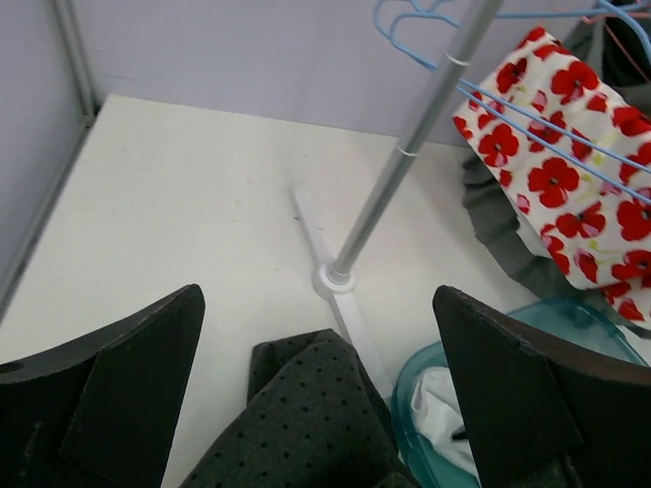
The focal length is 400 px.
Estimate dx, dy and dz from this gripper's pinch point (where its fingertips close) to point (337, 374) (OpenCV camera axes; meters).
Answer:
(0.012, 0.105, 0.237)

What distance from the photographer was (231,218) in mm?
610

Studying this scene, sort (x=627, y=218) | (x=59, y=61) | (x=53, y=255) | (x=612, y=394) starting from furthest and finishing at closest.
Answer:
(x=59, y=61), (x=53, y=255), (x=627, y=218), (x=612, y=394)

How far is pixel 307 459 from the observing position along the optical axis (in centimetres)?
33.8

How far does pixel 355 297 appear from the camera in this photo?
573 millimetres

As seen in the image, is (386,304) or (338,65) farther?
(338,65)

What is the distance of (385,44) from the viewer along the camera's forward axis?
0.680 meters

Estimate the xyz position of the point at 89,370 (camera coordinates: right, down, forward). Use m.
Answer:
(-0.047, 0.024, 0.077)

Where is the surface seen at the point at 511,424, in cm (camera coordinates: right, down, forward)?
(4.3, 4.2, 9.3)

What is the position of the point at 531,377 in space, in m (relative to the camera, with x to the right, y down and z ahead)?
(0.043, 0.028, 0.084)

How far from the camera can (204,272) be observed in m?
0.542

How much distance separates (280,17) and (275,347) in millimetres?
514

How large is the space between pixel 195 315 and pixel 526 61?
0.598 metres

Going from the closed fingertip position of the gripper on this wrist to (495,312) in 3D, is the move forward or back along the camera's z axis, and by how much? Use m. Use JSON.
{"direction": "back", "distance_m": 0.033}

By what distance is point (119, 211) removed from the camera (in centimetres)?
57.0

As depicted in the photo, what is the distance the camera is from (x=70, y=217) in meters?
0.547

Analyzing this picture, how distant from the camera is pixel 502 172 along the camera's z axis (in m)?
0.576

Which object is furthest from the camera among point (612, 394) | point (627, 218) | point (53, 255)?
point (53, 255)

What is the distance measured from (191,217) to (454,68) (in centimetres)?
42.4

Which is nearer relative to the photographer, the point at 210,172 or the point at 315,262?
the point at 315,262

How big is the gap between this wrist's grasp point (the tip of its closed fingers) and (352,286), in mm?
410

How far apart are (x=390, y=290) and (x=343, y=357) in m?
0.211

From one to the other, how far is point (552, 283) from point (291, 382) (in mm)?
480

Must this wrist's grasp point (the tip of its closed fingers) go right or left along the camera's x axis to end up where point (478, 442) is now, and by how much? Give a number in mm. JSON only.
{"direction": "right", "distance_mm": 45}

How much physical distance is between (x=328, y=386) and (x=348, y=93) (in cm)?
56.9

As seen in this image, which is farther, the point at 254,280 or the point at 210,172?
the point at 210,172

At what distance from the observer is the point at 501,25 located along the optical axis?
0.667m
